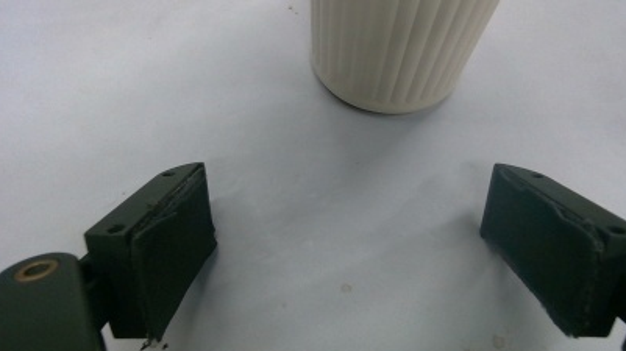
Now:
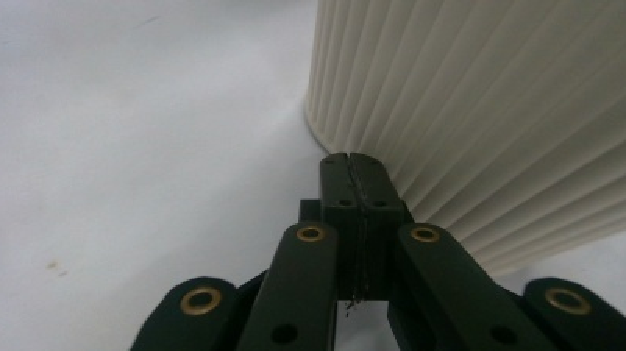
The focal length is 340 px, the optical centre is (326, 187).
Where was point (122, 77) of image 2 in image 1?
out of view
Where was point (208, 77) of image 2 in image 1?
out of view
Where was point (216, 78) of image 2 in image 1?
out of view
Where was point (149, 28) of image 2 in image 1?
out of view
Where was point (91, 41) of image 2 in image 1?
out of view
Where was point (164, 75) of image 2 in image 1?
out of view
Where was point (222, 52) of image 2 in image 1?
out of view
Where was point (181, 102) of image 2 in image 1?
out of view
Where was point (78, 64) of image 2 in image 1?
out of view
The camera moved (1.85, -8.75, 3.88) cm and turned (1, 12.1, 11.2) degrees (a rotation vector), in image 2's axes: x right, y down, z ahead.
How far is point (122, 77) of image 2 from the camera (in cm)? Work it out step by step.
Same point in image 1: out of view, so can't triangulate
Depth ≈ 12.6 cm
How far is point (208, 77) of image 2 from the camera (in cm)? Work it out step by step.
Same point in image 1: out of view, so can't triangulate
Depth ≈ 13.0 cm
